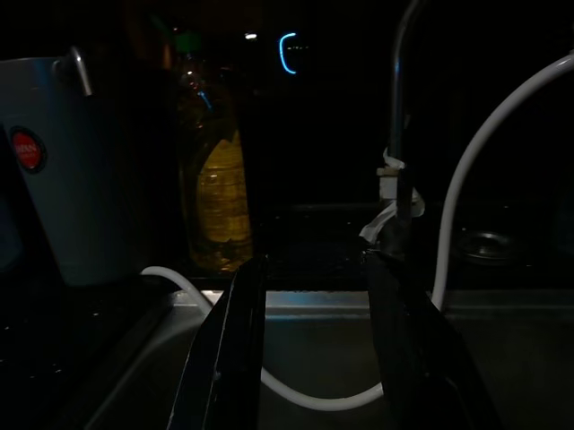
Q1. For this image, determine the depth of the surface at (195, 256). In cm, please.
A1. 45.9

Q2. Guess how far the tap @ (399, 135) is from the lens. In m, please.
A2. 0.383

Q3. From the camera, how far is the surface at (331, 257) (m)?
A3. 0.451

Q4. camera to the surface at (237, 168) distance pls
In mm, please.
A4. 415

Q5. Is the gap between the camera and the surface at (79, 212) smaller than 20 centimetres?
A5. Nope.

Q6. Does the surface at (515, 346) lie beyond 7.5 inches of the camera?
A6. Yep.

